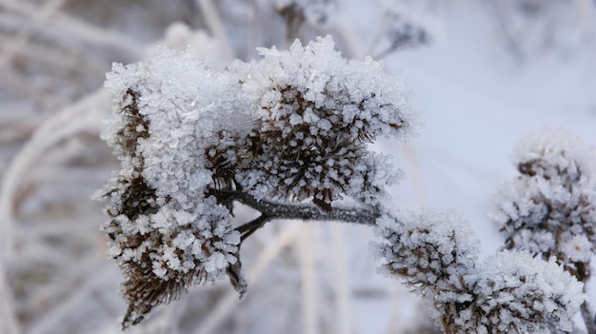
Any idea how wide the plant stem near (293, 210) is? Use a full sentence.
The plant stem near (293, 210) is approximately 0.003 m in width.
